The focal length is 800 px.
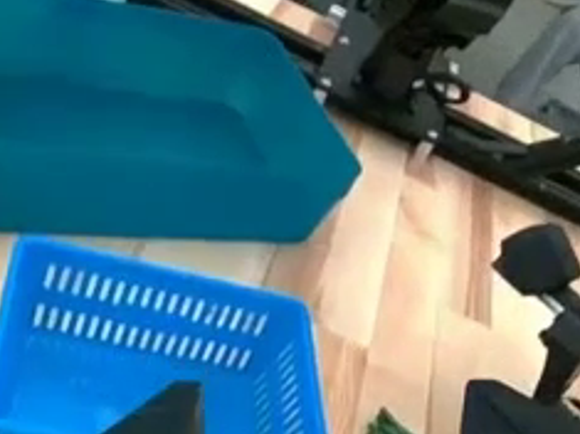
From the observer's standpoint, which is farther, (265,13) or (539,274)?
(265,13)

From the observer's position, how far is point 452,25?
688 mm

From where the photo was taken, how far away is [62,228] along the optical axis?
474 mm

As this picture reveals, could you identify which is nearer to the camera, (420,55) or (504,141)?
(420,55)

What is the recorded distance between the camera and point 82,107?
58.8 centimetres

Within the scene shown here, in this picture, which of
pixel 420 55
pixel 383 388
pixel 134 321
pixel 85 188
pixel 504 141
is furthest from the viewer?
pixel 504 141

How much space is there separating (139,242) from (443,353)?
21.5cm

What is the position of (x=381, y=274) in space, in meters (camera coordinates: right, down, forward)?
(0.065, 0.043, 0.578)

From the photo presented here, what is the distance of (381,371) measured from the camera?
49.9 cm

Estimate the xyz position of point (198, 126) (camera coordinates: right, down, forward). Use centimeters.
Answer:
(-7.2, -6.9, 63.2)

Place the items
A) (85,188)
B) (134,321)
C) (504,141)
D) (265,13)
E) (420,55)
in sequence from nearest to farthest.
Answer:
(134,321), (85,188), (420,55), (504,141), (265,13)

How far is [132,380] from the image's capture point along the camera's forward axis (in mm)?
411

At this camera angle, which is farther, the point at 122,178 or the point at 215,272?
the point at 215,272

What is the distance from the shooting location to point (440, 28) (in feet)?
2.27

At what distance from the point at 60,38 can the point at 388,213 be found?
11.11 inches

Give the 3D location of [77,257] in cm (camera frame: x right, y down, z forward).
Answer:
(-10.4, 2.0, 38.9)

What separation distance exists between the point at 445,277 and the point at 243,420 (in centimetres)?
24.6

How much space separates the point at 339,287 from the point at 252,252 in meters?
0.06

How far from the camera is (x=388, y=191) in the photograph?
2.213ft

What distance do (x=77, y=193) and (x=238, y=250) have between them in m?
0.12

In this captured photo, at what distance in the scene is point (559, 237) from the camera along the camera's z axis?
47.3cm

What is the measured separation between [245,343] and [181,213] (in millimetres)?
107

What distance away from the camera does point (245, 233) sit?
53.4cm
